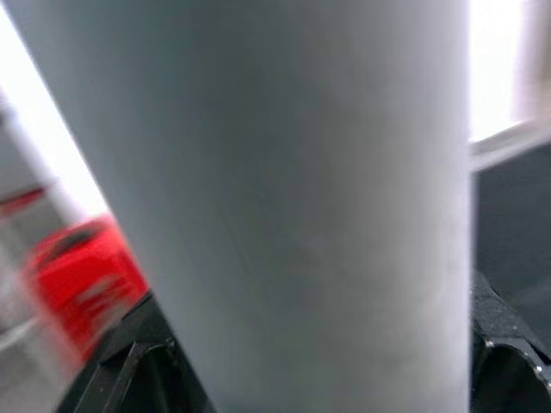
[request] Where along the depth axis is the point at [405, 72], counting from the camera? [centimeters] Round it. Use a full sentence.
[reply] In camera coordinates, the point at [405, 72] has a depth of 4 cm.
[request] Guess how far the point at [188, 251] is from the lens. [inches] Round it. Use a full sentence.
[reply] The camera is separated from the point at [188, 251] by 2 in.
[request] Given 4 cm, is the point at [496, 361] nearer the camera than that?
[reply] no
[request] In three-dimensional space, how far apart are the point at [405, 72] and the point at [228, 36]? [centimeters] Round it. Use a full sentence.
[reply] The distance from the point at [405, 72] to the point at [228, 36] is 2 cm.
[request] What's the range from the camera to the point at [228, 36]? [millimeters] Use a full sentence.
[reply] The point at [228, 36] is at a depth of 38 mm.
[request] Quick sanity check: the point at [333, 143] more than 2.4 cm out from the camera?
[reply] yes
